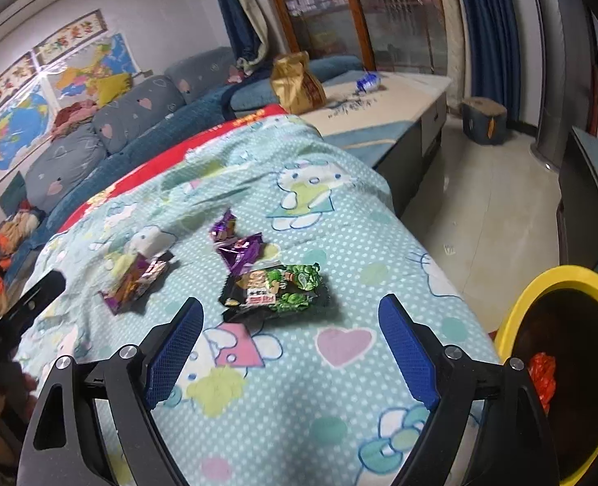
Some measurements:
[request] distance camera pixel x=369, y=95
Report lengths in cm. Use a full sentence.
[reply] The z-distance from the camera to pixel x=369, y=95 is 91.7 centimetres.
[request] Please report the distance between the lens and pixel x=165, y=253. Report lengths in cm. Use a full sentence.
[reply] Pixel x=165, y=253 is at a depth of 24.5 centimetres.
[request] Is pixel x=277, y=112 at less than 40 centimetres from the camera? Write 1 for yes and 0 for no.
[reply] 0
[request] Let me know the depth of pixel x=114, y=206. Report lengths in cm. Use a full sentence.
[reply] From the lens, pixel x=114, y=206 is about 38.8 centimetres away.
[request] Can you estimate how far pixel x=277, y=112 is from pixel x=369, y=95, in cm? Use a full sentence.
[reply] The vector from pixel x=369, y=95 to pixel x=277, y=112 has a length of 63.6 centimetres.
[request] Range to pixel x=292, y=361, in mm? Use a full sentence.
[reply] The camera is separated from pixel x=292, y=361 by 152 millimetres.
